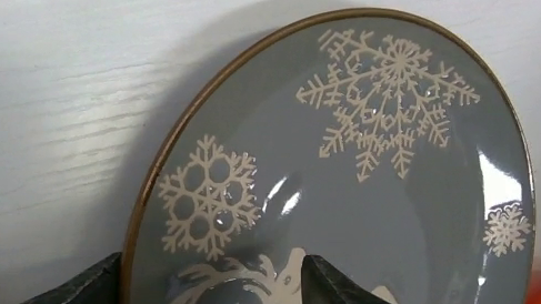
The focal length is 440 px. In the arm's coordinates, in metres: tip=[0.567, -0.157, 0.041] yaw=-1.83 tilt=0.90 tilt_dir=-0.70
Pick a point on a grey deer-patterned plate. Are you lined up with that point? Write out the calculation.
Grey deer-patterned plate: at (356, 141)
Where the gripper would land if lowered vertically: (210, 262)
Error right in the picture ≈ 0.065 m
Error up in the picture ≈ 0.044 m
Picture right, in the arm's axes = (cos(yaw), sin(yaw)) = (cos(-1.83), sin(-1.83)) = (-0.256, -0.967)
Picture up, in the arm's axes = (-sin(yaw), cos(yaw)) = (0.967, -0.256)
Move = error right × picture right + error up × picture up = 0.065 × (-0.256, -0.967) + 0.044 × (0.967, -0.256) = (0.026, -0.074) m
Goal = tip + move = (0.567, -0.157) + (0.026, -0.074) = (0.593, -0.231) m
Distance to move = √(0.026² + (-0.074)²) = 0.078 m
Lined up (within 0.02 m)? 0.078 ≥ 0.02, so no
